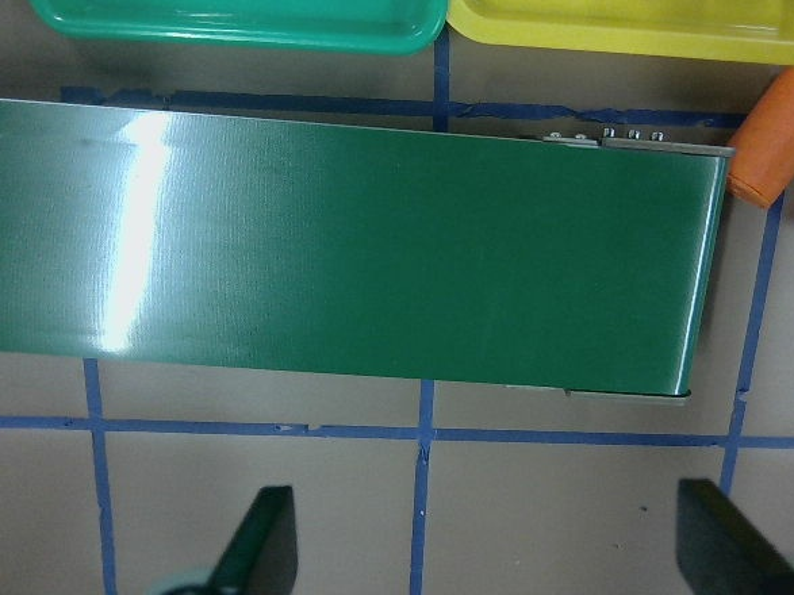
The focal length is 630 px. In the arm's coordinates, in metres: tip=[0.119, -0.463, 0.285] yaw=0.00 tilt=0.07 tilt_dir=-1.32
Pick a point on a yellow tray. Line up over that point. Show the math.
Yellow tray: at (737, 6)
Where the gripper would land: (448, 298)
Error right in the image ≈ 0.192 m
Error up in the image ≈ 0.176 m
Image right, in the arm's axes = (cos(yaw), sin(yaw)) = (cos(0.00), sin(0.00)) = (1.000, 0.000)
Image up, in the arm's axes = (-sin(yaw), cos(yaw)) = (0.000, 1.000)
Move = error right × image right + error up × image up = 0.192 × (1.000, 0.000) + 0.176 × (0.000, 1.000) = (0.192, 0.176) m
Target = tip + move = (0.119, -0.463) + (0.192, 0.176) = (0.311, -0.287) m
Distance to move = √(0.192² + 0.176²) = 0.260 m
Lined up to begin with (within 0.02 m)? 0.260 ≥ 0.02, so no
